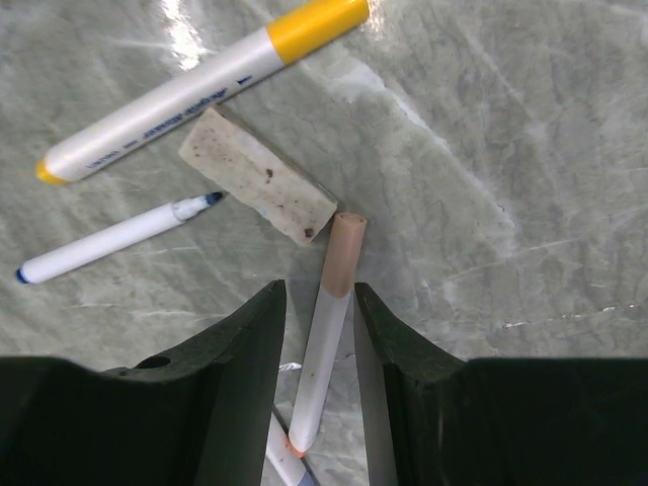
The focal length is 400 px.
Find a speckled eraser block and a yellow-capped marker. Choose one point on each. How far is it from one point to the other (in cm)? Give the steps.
Speckled eraser block: pixel (258, 177), depth ≈ 13.4 cm
Yellow-capped marker: pixel (203, 86), depth ≈ 12.4 cm
Gap in the image plane ≈ 3.1 cm
Depth gap = 13.4 − 12.4 = 1.0 cm
Distance = √(gap in the image plane² + depth gap²) = √(3.1² + 1.0²) = 3.3 cm
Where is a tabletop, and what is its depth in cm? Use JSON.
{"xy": [506, 152], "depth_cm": 14.3}
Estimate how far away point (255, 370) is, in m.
0.10
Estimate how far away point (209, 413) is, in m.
0.07
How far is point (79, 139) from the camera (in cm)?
13.1
